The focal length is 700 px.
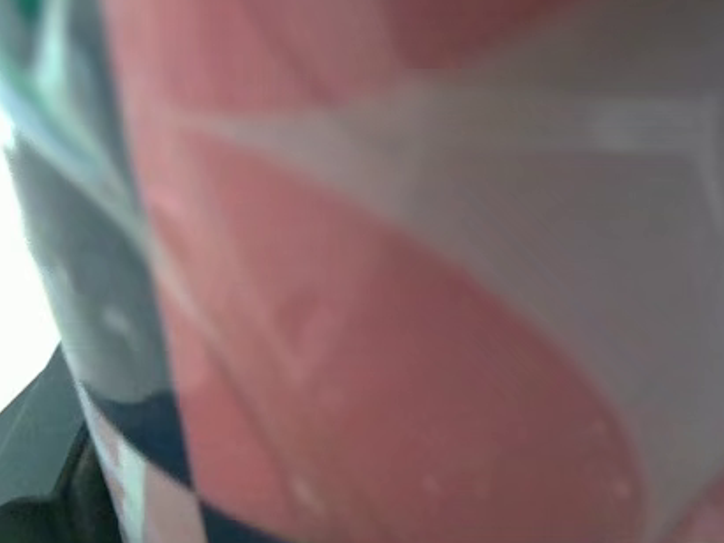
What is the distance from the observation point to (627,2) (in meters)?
0.039

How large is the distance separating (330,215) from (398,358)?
0.011m

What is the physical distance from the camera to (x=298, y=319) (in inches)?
1.90

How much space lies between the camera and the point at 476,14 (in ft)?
0.127

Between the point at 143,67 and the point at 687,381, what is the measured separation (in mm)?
43

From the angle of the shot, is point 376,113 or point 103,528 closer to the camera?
point 376,113

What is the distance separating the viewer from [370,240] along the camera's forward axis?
0.148 feet

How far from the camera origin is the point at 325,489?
5.5 centimetres

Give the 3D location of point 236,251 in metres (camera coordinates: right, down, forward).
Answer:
(-0.008, -0.001, 0.047)

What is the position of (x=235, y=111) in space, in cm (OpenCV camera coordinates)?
(-0.8, -1.0, 4.2)

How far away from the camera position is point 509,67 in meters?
0.040

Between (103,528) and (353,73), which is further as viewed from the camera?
(103,528)

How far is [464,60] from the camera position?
40 mm

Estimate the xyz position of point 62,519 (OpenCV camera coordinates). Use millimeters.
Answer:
(-26, 21, 59)

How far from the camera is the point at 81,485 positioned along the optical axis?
60 mm

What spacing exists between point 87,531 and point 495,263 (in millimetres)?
44

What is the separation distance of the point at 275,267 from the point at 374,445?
0.016m

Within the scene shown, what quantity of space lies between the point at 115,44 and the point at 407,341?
0.089 ft

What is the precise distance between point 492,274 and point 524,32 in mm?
15

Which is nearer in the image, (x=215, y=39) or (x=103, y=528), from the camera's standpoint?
(x=215, y=39)

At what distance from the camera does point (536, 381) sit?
0.049m
